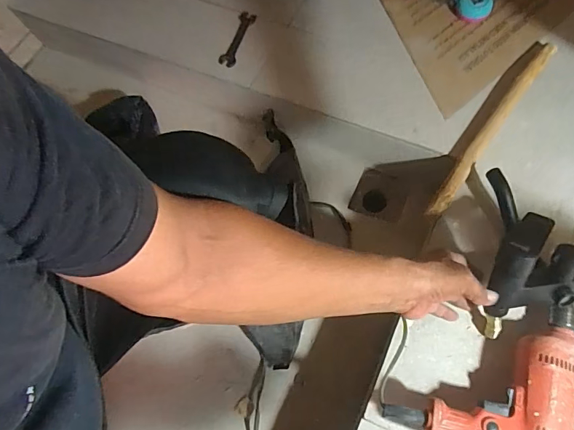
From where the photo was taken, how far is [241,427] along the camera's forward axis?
67.1cm

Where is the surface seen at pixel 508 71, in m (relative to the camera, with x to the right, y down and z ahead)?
(0.394, -0.255, 0.715)

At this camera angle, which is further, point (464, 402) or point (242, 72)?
point (242, 72)

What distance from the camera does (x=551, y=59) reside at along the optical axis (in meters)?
0.69

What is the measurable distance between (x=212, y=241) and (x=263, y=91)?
1.668 ft

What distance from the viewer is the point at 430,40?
30.28 inches

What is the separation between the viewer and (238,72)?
803 mm

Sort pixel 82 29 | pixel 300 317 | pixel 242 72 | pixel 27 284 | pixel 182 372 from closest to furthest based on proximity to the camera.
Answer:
pixel 27 284 → pixel 300 317 → pixel 182 372 → pixel 242 72 → pixel 82 29

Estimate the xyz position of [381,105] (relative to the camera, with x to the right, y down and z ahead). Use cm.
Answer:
(16.7, -19.3, 73.1)

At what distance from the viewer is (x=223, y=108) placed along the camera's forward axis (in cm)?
92.0

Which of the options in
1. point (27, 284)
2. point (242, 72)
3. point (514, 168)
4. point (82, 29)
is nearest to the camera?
point (27, 284)

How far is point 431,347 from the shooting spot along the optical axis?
563 mm

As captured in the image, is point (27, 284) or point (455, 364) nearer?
point (27, 284)

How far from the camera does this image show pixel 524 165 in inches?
25.28

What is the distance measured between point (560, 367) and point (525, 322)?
8.6cm

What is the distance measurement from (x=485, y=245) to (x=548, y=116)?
259 mm

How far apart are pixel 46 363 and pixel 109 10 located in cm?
86.1

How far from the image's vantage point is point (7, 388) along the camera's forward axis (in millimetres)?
244

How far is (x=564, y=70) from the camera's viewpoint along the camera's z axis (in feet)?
2.27

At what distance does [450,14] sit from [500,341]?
0.60 m

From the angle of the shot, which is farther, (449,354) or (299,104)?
(299,104)

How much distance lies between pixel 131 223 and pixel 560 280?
488mm

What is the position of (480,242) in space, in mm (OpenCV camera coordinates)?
(292, 41, 612)
